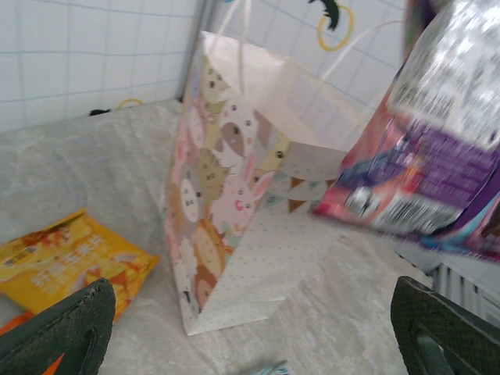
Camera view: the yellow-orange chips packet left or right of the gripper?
left
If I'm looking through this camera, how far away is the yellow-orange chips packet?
334 mm
